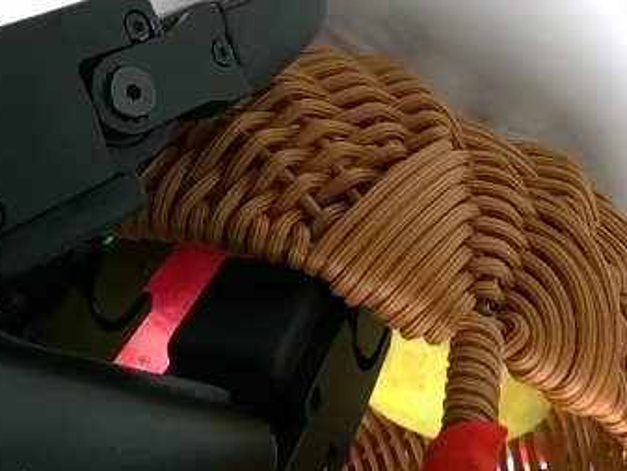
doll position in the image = can't see any doll
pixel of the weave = (x=493, y=244)
